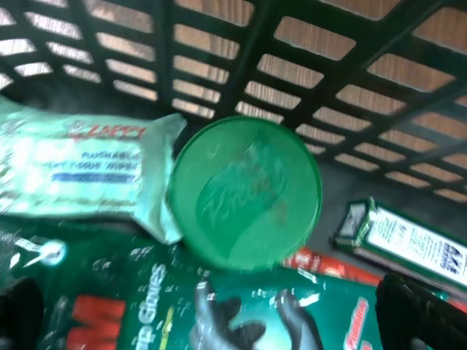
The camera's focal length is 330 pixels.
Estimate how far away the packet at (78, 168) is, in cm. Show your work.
Actual size: about 6.1 cm
Edges: (73, 218), (84, 115)
Size in the image = sqrt((84 - 73)^2 + (218 - 115)^2) = 104 px
Distance = focal length * actual size / size in the image = 330 * 6.1 / 104 = 19.4 cm
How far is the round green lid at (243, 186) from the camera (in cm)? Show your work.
Actual size: about 6.5 cm
Edges: (218, 122), (274, 264)
Size in the image = sqrt((274 - 218)^2 + (264 - 122)^2) = 153 px
Distance = focal length * actual size / size in the image = 330 * 6.5 / 153 = 14.0 cm
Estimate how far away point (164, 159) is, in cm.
19.1
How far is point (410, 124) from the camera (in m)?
0.144
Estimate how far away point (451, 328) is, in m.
0.068
